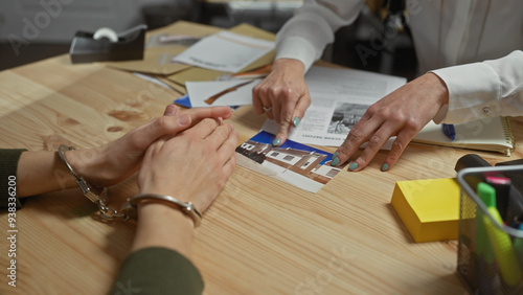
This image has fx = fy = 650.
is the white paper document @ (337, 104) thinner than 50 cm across Yes
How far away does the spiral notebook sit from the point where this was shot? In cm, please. 90.2 cm
